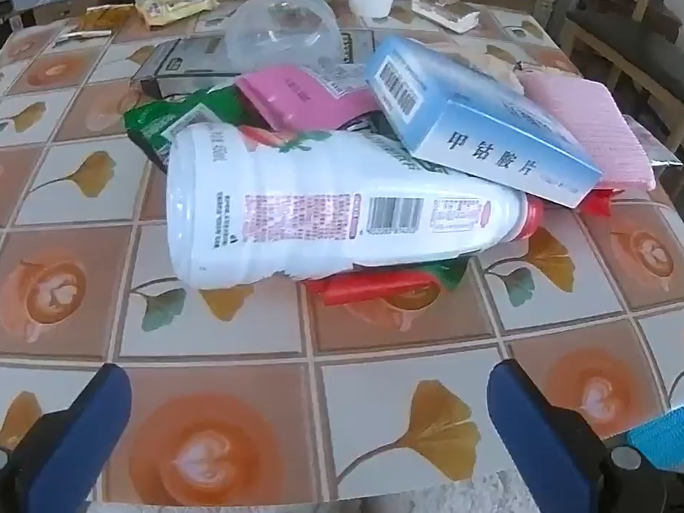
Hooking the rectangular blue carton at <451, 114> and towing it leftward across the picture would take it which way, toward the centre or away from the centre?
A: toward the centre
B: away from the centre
A: toward the centre
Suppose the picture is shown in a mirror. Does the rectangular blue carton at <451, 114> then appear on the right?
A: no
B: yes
A: no
